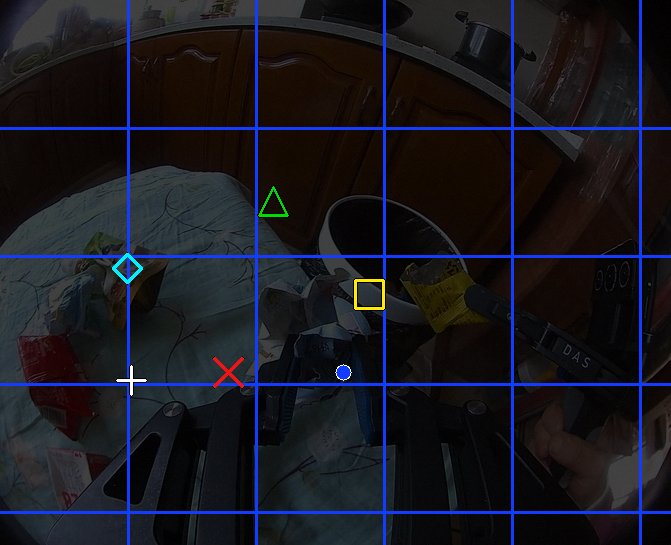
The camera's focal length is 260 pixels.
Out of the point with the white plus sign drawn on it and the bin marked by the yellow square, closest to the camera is the point with the white plus sign drawn on it.
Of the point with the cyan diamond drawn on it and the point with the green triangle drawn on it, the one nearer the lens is the point with the cyan diamond drawn on it.
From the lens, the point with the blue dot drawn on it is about 0.116 meters away.
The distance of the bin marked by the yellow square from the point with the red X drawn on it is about 0.148 meters.
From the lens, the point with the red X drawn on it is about 0.186 meters away.
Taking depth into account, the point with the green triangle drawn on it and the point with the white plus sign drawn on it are 0.748 meters apart.
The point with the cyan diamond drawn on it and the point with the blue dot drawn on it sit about 0.207 meters from each other.
